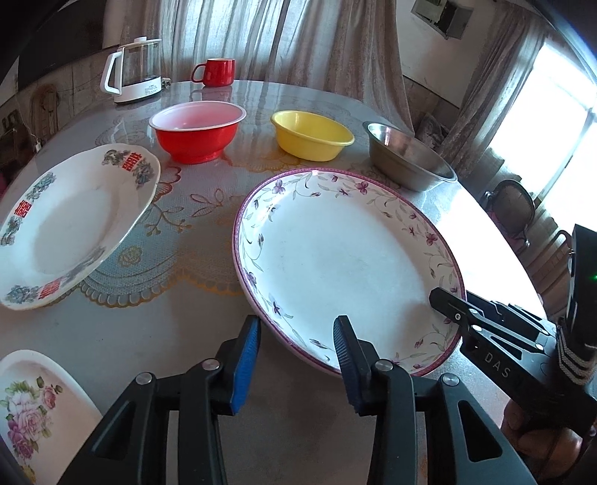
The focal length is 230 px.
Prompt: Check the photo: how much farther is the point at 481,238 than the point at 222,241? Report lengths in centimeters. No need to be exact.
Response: 13 cm.

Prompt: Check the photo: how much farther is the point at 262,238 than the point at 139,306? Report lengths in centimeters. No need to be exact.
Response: 4 cm.

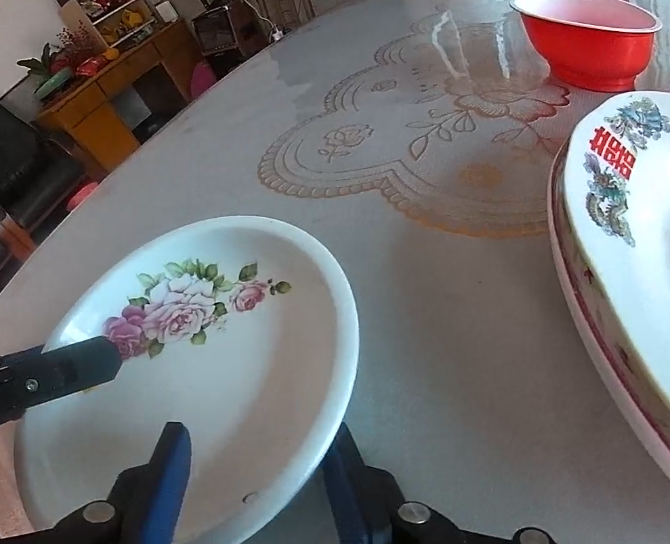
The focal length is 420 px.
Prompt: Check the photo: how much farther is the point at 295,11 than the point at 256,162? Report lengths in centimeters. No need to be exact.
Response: 174 cm.

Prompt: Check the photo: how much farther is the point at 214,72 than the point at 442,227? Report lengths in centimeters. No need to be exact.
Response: 229 cm.

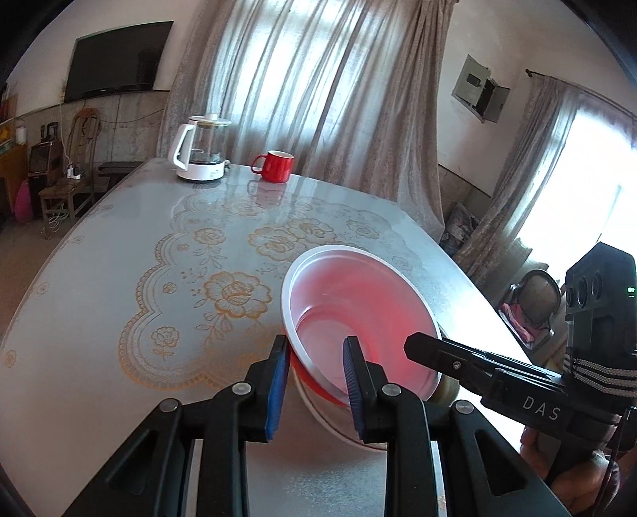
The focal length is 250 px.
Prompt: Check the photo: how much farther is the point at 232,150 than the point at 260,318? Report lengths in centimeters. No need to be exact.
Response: 127 cm.

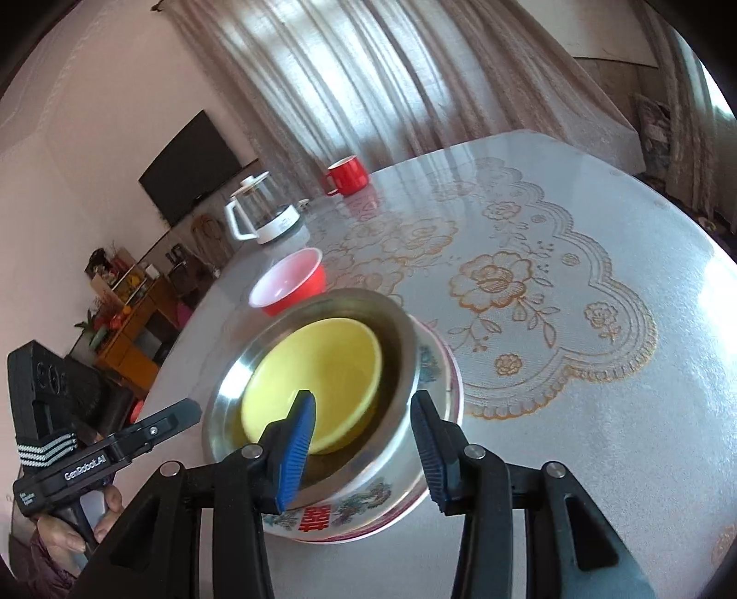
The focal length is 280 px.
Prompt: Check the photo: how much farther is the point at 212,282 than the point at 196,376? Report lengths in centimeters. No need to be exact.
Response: 193 cm.

